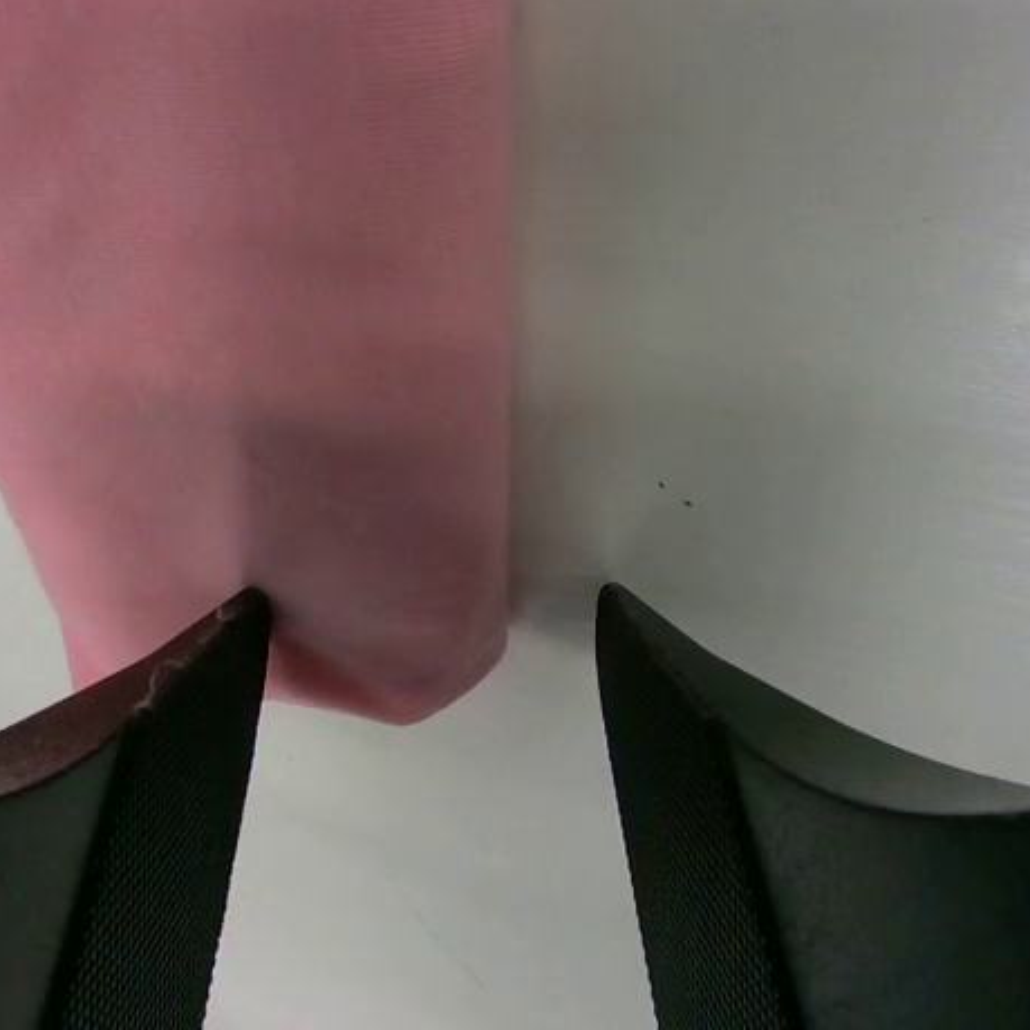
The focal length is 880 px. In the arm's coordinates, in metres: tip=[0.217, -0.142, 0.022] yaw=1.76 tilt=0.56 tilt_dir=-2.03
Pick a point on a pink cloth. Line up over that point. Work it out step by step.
Pink cloth: at (189, 296)
Spot straight below the gripper: (423, 605)
Gap right in the image ≈ -0.036 m
Gap up in the image ≈ 0.051 m
Image right, in the arm's axes = (cos(yaw), sin(yaw)) = (cos(1.76), sin(1.76)) = (-0.188, 0.982)
Image up, in the arm's axes = (-sin(yaw), cos(yaw)) = (-0.982, -0.188)
Move = gap right × image right + gap up × image up = -0.036 × (-0.188, 0.982) + 0.051 × (-0.982, -0.188) = (-0.043, -0.045) m
New position = tip + move = (0.217, -0.142) + (-0.043, -0.045) = (0.174, -0.187) m
Distance to move = √((-0.043)² + (-0.045)²) = 0.062 m
Lined up already (within 0.02 m)? 0.062 ≥ 0.02, so no
